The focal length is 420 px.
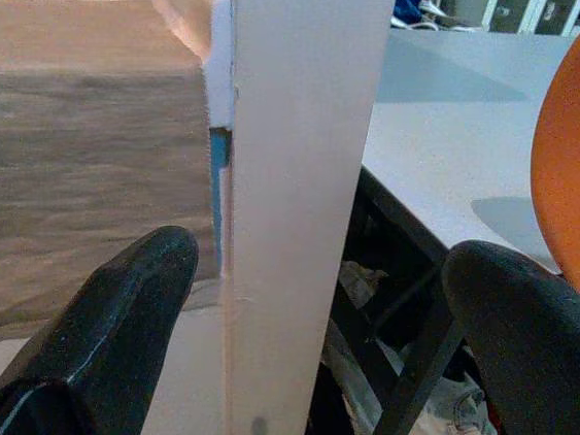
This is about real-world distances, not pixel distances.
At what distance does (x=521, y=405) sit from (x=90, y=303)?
7.6cm

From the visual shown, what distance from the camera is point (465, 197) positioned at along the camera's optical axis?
30.8 cm

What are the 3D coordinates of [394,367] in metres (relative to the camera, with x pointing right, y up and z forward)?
(0.115, -0.166, 0.465)

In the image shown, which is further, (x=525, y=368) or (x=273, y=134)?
(x=273, y=134)

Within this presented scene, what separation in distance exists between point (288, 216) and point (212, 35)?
0.451ft

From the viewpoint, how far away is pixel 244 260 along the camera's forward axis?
0.325 m

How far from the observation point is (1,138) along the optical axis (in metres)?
0.212

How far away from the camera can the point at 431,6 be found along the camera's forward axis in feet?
3.619

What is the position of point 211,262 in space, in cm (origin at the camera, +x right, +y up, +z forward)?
(-5.8, -3.4, 31.5)

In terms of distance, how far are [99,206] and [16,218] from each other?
44 millimetres

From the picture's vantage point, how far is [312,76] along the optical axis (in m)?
0.254

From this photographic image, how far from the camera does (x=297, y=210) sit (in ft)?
1.025

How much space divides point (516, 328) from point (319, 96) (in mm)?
210

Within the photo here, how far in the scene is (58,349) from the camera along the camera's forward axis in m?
0.060

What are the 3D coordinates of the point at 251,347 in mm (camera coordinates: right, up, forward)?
(-36, -124, 398)

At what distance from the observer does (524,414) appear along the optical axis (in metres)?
0.074

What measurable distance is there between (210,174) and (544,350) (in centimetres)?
22.1

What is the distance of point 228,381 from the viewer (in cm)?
42.2

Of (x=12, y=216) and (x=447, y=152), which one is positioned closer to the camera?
(x=12, y=216)

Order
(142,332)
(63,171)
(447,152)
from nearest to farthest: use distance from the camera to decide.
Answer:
1. (142,332)
2. (63,171)
3. (447,152)

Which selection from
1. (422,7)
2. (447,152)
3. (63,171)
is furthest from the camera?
(422,7)

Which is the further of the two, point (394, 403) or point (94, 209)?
point (394, 403)
